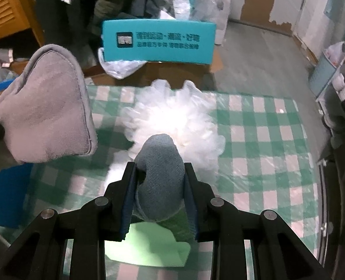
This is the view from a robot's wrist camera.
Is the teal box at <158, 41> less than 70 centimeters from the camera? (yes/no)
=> Yes.
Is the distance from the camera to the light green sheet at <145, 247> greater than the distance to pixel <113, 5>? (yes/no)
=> No.
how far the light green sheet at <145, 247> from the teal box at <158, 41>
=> 509 millimeters.
